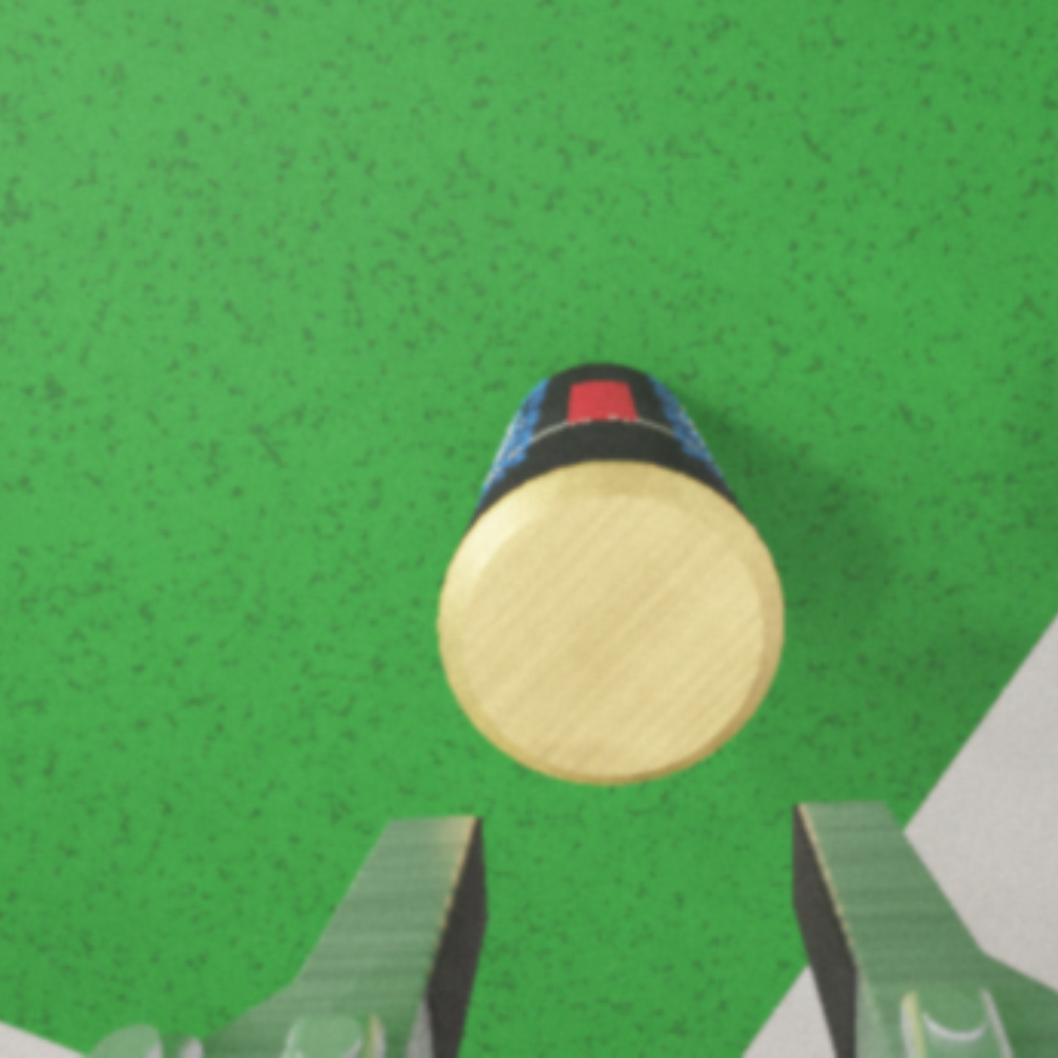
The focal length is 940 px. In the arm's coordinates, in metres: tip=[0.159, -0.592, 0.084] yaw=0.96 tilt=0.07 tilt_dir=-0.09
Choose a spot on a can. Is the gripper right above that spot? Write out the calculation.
Can: at (610, 588)
Where the gripper would land: (626, 708)
Gap right in the image ≈ -0.002 m
Gap up in the image ≈ 0.019 m
Image right, in the arm's axes = (cos(yaw), sin(yaw)) = (cos(0.96), sin(0.96)) = (0.574, 0.819)
Image up, in the arm's axes = (-sin(yaw), cos(yaw)) = (-0.819, 0.574)
Move = gap right · image right + gap up · image up = -0.002 · (0.574, 0.819) + 0.019 · (-0.819, 0.574) = (-0.017, 0.009) m
New position = tip + move = (0.159, -0.592) + (-0.017, 0.009) = (0.142, -0.583) m
Distance to move = √((-0.017)² + 0.009²) = 0.019 m
Lined up (within 0.02 m)? 0.019 < 0.02, so yes
